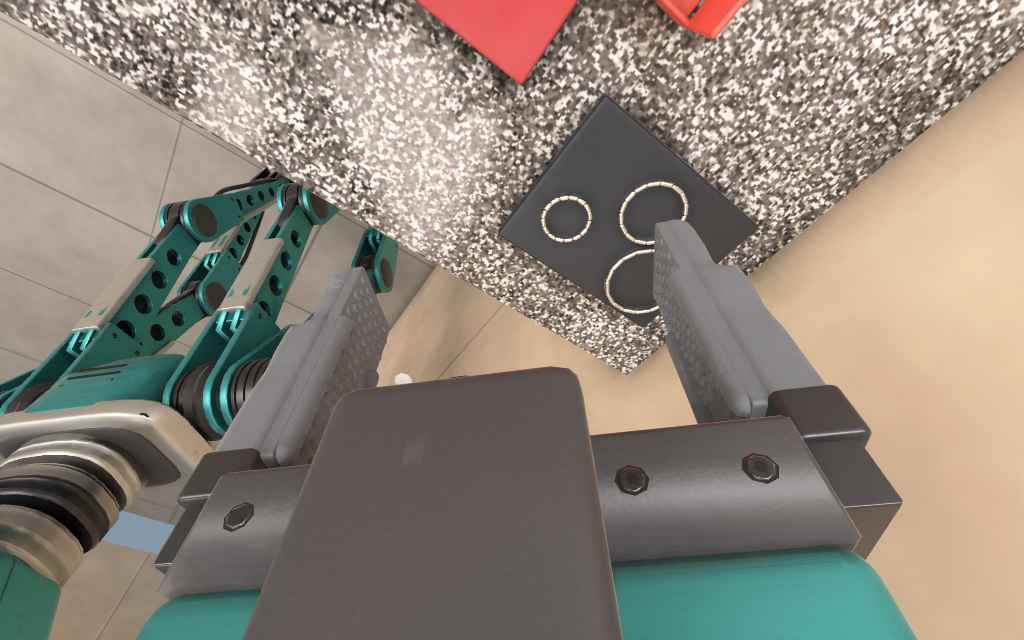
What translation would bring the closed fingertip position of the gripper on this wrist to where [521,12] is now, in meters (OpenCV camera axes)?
(0.005, -0.133, 0.063)

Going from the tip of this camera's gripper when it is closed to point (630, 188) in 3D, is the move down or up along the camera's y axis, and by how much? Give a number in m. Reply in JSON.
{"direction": "up", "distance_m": 0.064}

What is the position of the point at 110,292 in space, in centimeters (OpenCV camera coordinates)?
(-54.7, -3.7, 62.9)

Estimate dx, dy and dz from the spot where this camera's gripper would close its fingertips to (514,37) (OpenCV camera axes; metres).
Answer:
(0.001, -0.125, 0.069)

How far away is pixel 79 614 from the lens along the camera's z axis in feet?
7.138

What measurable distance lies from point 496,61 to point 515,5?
0.025m

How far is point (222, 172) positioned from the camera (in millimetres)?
1203

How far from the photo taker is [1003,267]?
20.2 cm

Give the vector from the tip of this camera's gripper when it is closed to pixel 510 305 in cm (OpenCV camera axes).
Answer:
(-0.1, 0.3, 18.3)

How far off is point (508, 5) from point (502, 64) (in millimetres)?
25

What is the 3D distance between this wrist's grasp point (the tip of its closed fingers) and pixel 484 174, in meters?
0.144

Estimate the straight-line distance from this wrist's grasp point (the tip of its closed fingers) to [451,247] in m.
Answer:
0.162

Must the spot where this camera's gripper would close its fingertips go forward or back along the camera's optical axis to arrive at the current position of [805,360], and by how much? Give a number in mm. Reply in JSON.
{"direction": "back", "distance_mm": 67}

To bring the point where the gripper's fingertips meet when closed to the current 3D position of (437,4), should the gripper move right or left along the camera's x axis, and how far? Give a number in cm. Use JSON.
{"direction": "left", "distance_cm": 3.5}

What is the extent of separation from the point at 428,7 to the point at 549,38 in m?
0.059

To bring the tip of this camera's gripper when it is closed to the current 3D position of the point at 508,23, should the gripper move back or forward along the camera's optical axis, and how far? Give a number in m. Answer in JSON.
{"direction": "forward", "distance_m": 0.065}

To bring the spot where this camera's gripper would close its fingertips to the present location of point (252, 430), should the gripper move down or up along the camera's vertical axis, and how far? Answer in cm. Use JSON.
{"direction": "down", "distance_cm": 3.8}

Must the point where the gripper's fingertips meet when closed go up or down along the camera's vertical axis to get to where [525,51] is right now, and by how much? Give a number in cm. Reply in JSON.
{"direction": "up", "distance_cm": 12.0}

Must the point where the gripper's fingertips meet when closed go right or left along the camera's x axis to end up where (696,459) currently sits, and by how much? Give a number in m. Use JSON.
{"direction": "right", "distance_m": 0.027}

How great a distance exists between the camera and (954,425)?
0.625 feet
